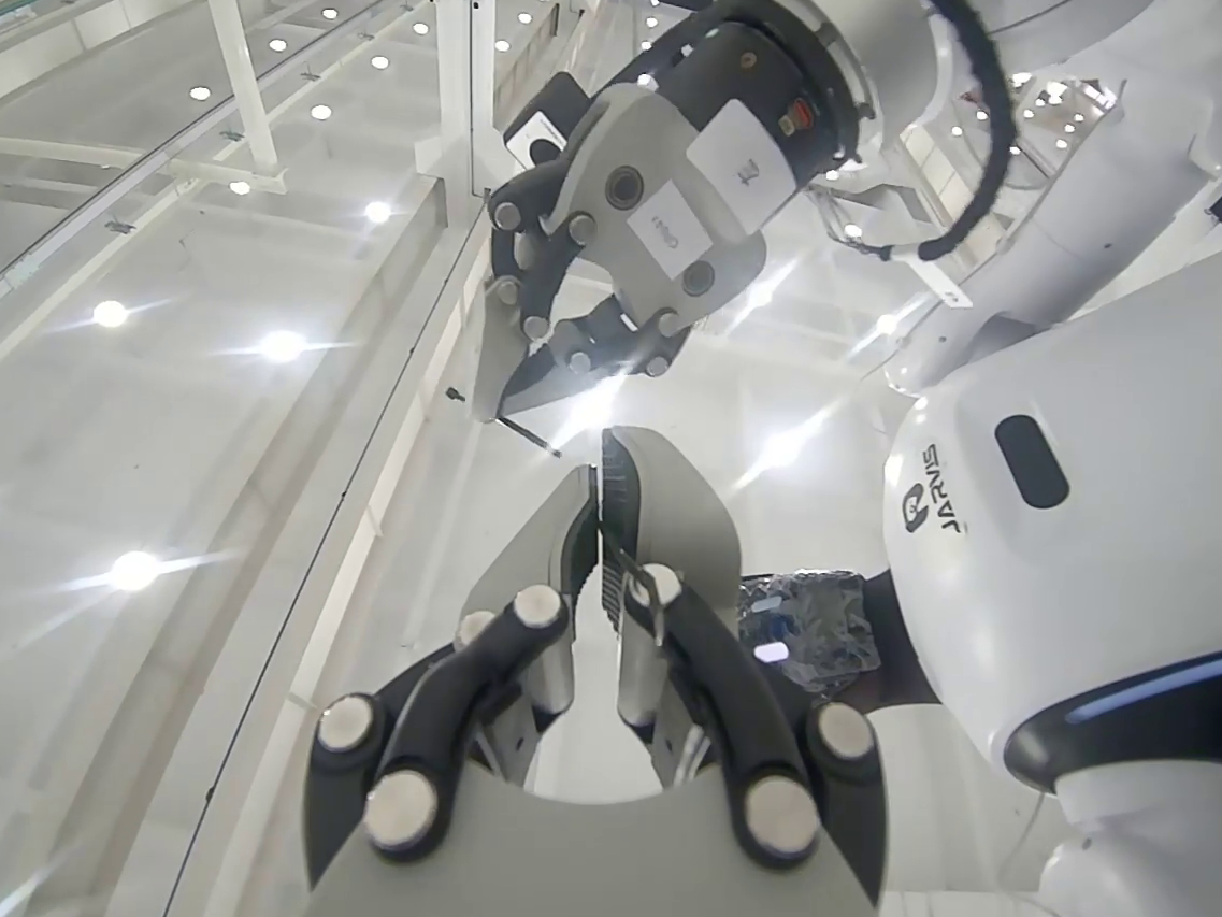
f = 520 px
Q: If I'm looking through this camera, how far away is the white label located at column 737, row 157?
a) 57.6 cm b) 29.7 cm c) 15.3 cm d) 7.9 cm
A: c
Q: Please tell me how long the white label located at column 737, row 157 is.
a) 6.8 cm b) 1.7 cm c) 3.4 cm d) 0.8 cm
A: c
